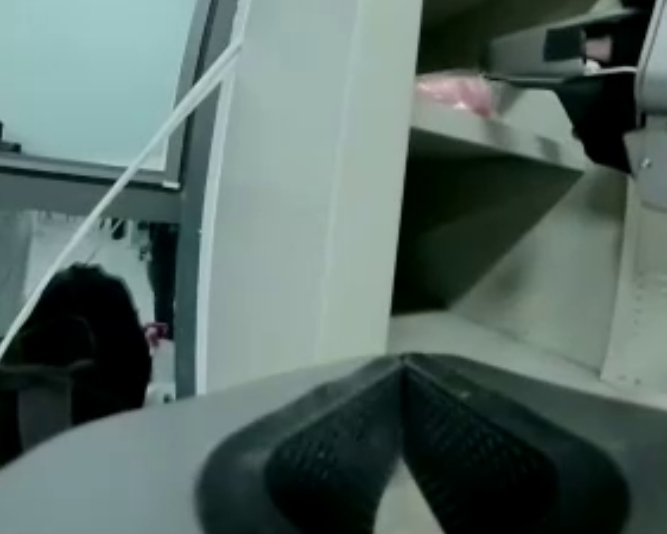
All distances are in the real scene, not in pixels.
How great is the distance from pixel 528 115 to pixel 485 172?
0.090m

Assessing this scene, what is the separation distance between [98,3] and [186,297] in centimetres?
68.7

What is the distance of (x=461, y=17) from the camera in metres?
0.422

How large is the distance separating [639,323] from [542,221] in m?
0.144

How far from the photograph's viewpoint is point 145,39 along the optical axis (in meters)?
0.668

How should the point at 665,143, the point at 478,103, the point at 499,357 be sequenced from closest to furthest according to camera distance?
the point at 665,143
the point at 478,103
the point at 499,357

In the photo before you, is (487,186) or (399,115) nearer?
(399,115)

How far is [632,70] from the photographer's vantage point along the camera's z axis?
11.9 cm

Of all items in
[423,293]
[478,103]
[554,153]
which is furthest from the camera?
[423,293]

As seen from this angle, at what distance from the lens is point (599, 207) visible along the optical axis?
27.8 cm

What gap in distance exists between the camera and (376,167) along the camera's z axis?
130mm

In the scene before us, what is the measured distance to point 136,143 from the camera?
0.724 meters

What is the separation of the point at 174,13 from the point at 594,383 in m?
0.992

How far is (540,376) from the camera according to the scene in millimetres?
291

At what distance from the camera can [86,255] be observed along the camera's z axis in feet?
2.455

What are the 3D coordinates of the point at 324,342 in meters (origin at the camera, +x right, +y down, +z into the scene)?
(-0.004, 0.028, 0.137)

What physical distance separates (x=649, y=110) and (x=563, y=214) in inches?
8.53

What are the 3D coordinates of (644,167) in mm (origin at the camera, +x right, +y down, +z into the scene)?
(157, -43, 135)

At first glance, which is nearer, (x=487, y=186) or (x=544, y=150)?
(x=544, y=150)

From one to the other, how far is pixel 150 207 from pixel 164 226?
0.073 m

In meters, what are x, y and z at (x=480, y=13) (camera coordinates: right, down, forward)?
(0.199, -0.351, 0.386)

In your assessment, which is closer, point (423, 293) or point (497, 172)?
point (497, 172)

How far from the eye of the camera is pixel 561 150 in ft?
0.879
